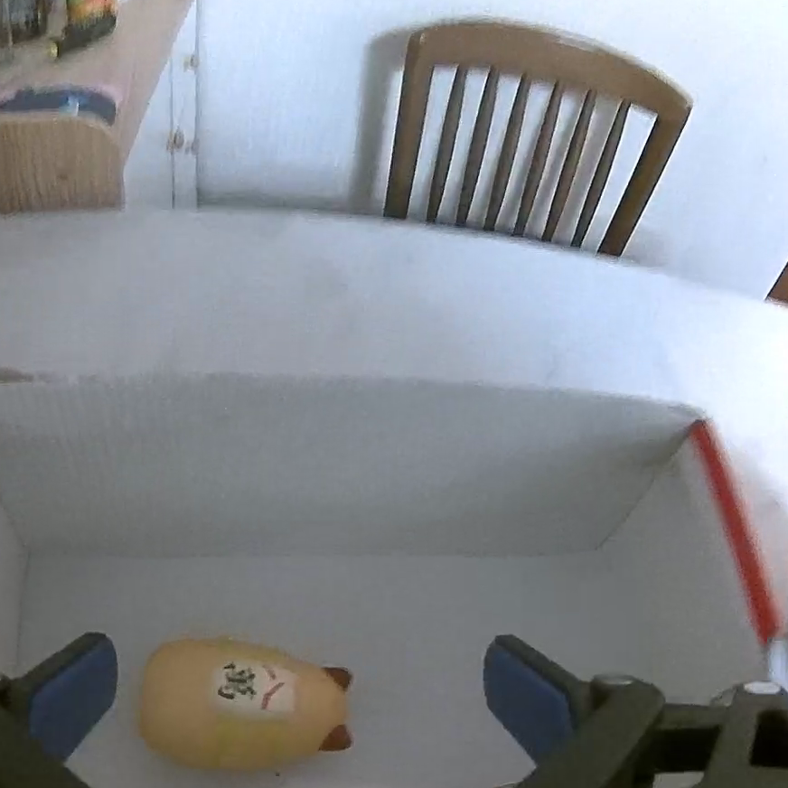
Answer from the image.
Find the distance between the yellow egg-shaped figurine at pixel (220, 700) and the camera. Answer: 21.7 cm.
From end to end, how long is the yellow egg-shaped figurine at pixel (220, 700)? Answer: 7.3 cm.
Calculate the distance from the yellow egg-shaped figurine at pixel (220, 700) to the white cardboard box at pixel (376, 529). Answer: 10.7 cm.
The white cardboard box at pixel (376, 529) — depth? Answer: 28.9 cm.
